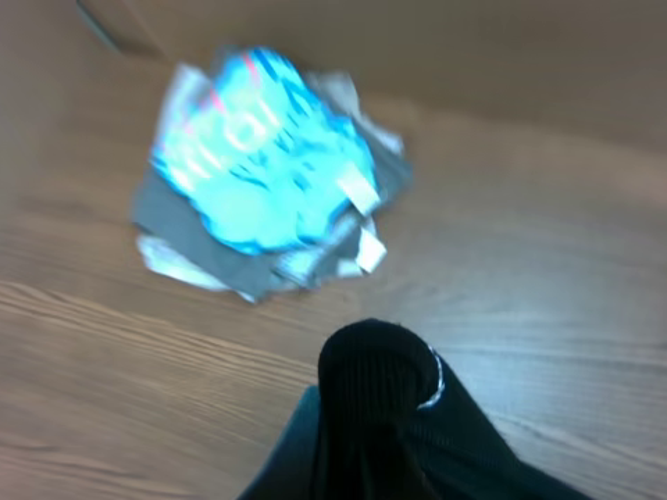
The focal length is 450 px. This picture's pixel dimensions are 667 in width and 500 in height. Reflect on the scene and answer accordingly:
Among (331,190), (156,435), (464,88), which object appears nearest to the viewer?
(331,190)

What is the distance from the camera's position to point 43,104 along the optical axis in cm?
63.4

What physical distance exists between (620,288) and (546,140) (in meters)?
0.208

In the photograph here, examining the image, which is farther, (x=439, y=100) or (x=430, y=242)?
(x=439, y=100)

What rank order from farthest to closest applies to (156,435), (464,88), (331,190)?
(464,88), (156,435), (331,190)

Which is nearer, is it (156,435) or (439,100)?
(156,435)

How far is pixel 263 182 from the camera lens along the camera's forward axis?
484mm

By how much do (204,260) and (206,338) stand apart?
0.104 meters

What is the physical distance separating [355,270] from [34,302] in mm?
405

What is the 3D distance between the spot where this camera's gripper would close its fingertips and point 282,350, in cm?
44.1

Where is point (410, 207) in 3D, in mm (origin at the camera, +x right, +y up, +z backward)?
(98, 54, -570)

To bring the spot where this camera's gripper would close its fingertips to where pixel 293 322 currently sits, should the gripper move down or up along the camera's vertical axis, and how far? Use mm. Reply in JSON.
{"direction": "down", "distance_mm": 52}

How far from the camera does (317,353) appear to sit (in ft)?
1.709

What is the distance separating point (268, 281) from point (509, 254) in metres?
0.287

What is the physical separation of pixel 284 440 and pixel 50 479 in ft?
1.877

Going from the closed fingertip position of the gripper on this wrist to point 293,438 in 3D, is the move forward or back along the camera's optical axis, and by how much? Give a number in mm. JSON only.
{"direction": "back", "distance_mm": 25}

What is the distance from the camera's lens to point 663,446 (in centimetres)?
45.6

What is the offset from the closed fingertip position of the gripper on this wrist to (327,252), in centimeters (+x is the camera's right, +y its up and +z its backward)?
(-0.8, 3.2, -38.2)

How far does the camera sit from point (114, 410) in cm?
51.8

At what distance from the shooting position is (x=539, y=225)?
54.7 cm

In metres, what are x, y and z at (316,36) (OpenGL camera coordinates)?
(-0.021, 0.261, -0.552)

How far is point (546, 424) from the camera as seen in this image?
18.63 inches

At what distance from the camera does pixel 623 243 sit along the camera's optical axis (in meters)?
0.530

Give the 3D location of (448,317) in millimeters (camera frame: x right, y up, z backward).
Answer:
(133, -78, -520)

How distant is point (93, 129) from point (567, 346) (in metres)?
0.686

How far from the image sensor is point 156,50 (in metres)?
0.676

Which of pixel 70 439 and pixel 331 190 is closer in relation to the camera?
pixel 331 190
